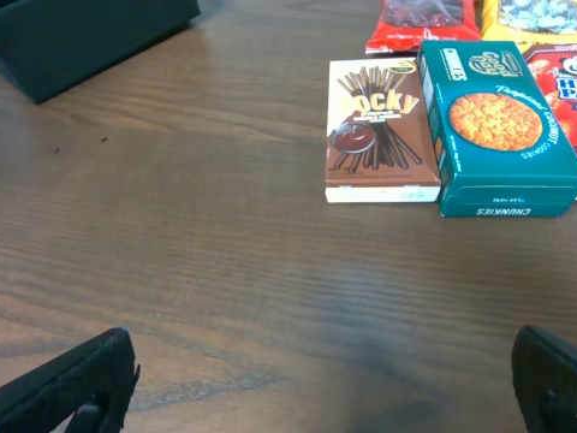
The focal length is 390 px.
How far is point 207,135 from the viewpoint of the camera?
327 mm

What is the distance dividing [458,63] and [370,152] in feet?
0.35

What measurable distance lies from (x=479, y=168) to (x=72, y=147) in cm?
31.0

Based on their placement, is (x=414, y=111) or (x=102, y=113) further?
(x=102, y=113)

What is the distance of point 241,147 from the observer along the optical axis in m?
0.32

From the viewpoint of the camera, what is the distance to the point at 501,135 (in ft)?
0.77

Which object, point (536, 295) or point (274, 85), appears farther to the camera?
point (274, 85)

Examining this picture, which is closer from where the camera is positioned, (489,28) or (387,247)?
(387,247)

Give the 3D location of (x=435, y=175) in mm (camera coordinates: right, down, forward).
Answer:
(95, -27, 244)

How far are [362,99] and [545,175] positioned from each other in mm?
140

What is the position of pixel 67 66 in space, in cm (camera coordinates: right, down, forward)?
(-20.1, -13.7, 37.0)

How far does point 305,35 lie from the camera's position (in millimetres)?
416

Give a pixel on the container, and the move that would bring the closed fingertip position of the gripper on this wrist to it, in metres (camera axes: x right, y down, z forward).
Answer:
(69, 35), offset (-0.201, -0.195, 0.263)

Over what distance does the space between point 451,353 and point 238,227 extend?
150mm

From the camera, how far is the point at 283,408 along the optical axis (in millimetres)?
193

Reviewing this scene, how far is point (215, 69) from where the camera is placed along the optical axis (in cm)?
38.8

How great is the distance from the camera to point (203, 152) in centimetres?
31.4

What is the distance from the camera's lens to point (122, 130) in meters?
0.34
